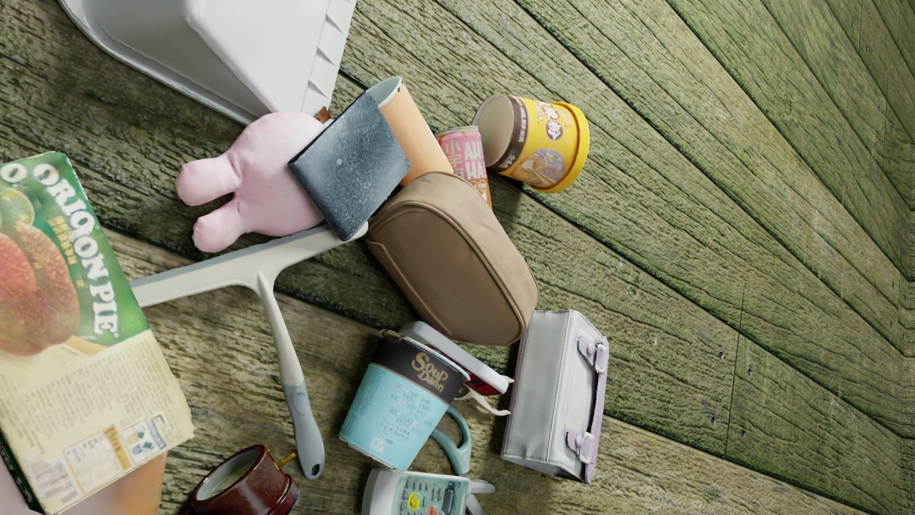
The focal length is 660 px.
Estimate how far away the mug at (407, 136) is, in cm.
72.4
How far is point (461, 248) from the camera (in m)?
0.667
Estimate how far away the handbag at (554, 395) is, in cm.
86.1
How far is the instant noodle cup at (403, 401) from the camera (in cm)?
68.5
